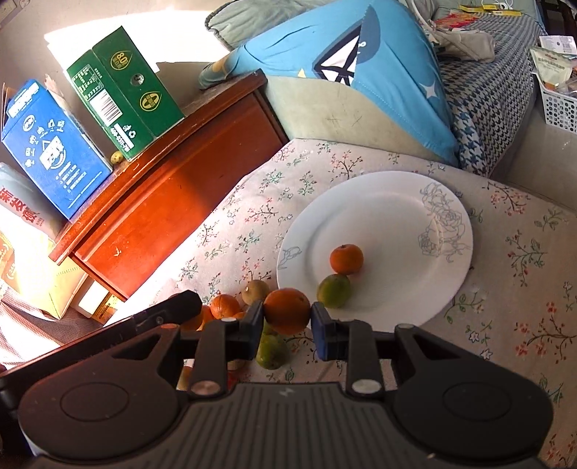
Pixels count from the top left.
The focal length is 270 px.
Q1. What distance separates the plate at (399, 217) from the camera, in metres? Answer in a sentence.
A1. From the viewpoint of this photo, the plate at (399, 217) is 0.273m away.

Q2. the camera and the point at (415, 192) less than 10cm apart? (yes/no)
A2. No.

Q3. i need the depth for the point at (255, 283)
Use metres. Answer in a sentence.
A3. Measured from the camera, the point at (255, 283) is 0.287m away.

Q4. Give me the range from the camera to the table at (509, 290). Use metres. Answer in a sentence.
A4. The table at (509, 290) has a depth from the camera of 0.170m.

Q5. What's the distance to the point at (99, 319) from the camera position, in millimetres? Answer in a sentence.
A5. From the viewpoint of this photo, the point at (99, 319) is 530mm away.

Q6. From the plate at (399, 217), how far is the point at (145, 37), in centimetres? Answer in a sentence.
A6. The estimated distance from the point at (145, 37) to the plate at (399, 217) is 84.2cm.

